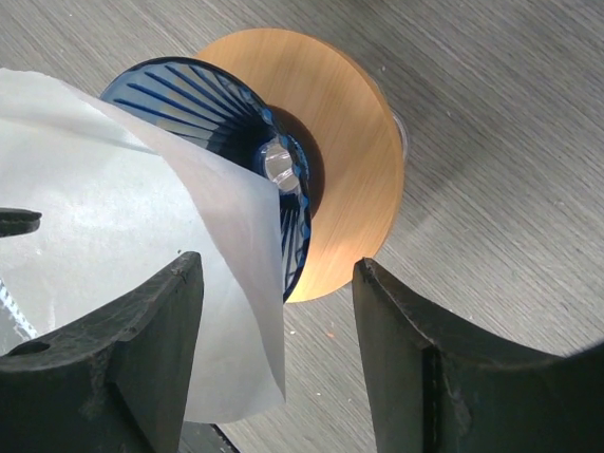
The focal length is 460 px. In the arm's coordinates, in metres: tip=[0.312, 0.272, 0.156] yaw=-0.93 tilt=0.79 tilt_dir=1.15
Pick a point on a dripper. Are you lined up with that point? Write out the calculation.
Dripper: pixel (192, 98)
Where the gripper would land if it went straight down: (276, 264)
Gap right in the picture ~ -0.037 m
Gap up in the picture ~ 0.054 m
Picture right, in the arm's axes = (cos(yaw), sin(yaw)) = (cos(-0.93), sin(-0.93)) = (0.598, -0.802)
Picture up, in the arm's axes = (-sin(yaw), cos(yaw)) = (0.802, 0.598)
Move = gap right * picture right + gap up * picture up = -0.037 * (0.598, -0.802) + 0.054 * (0.802, 0.598) = (0.021, 0.062) m
Goal = tip + move = (0.312, 0.272) + (0.021, 0.062) = (0.333, 0.334) m
Length of the move = sqrt(0.021**2 + 0.062**2) = 0.065 m
Lined up (within 0.02 m)? 0.065 >= 0.02, so no
